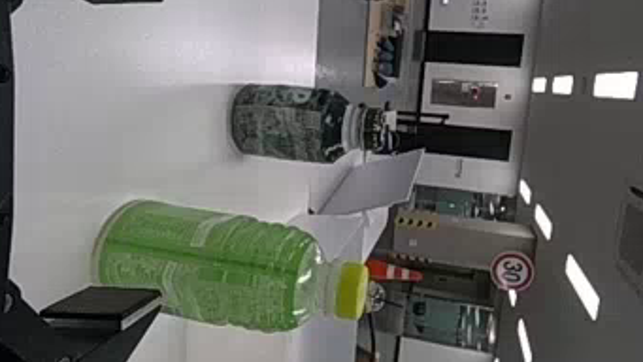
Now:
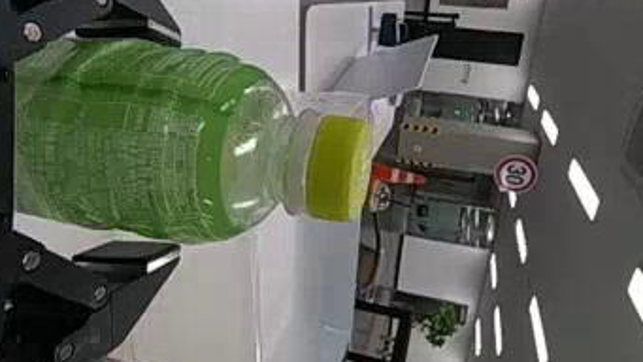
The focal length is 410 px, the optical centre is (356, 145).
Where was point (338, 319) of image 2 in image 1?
out of view
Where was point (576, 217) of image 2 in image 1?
[577, 317]
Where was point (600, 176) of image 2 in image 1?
[597, 273]
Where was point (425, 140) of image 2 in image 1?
[420, 234]
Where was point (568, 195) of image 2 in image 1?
[568, 293]
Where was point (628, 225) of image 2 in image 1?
[631, 326]
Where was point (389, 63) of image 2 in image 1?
[383, 171]
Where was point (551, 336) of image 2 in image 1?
out of view
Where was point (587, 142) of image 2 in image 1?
[581, 237]
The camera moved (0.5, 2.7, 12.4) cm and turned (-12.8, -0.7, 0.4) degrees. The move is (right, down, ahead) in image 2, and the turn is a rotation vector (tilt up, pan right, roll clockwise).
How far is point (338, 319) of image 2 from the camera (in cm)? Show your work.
Same point in image 1: out of view, so can't triangulate
Depth ≈ 54.7 cm
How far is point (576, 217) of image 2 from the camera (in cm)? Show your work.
Same point in image 1: (577, 317)
Lens distortion: small
Corrected for the turn = (577, 317) rotated by (12.8, 0.7, -0.4) degrees = (570, 216)
Parallax in x = 570 - 576 = -6 px, too small to triangulate
Depth ≈ 511.2 cm
